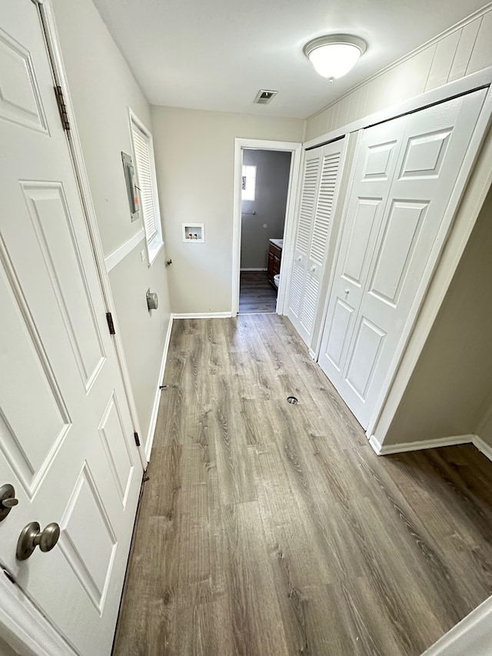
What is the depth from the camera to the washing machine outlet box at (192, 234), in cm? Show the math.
Edges: (182, 233), (204, 233)
True size across the view ≈ 26.9 cm
Apparent size = 204 - 182 = 22 px
Focal length ≈ 270 px
Distance = focal length * true size / apparent size = 270 * 26.9 / 22 = 330.1 cm
